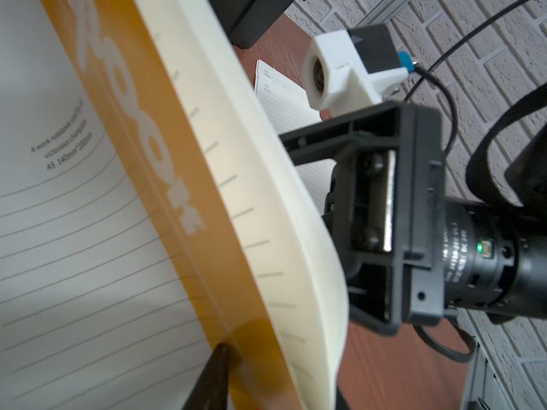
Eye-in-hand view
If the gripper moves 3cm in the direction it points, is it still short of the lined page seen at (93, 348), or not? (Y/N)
N.
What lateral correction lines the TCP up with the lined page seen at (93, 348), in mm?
For the lined page seen at (93, 348): 77mm left.
